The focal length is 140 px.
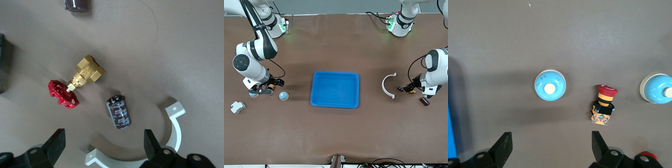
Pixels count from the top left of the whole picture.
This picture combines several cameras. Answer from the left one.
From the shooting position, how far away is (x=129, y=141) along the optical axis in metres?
0.258

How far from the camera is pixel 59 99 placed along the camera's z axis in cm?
17.5

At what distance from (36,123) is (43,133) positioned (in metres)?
0.024

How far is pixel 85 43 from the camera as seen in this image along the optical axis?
194mm

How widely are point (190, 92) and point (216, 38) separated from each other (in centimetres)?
8.4

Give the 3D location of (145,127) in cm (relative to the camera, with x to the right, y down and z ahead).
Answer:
(5.9, 7.7, 24.5)

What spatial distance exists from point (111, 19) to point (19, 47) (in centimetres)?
14.3

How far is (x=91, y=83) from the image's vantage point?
217mm

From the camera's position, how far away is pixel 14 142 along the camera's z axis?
26.9 centimetres

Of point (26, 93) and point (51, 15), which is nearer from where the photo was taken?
point (51, 15)

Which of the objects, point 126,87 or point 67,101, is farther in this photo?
point 126,87

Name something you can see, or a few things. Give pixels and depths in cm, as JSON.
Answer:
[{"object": "red handwheel", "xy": [62, 93], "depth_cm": 18.6}, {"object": "white curved bracket", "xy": [173, 134], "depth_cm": 23.3}, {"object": "dark electrolytic capacitor", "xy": [118, 112], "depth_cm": 20.3}]

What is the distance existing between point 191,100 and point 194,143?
0.093 metres

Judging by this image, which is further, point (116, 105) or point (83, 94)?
point (83, 94)

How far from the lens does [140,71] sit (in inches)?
8.16

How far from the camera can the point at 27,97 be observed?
230mm

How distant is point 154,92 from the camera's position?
0.219m

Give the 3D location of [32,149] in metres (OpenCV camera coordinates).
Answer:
(-0.063, 0.050, 0.105)
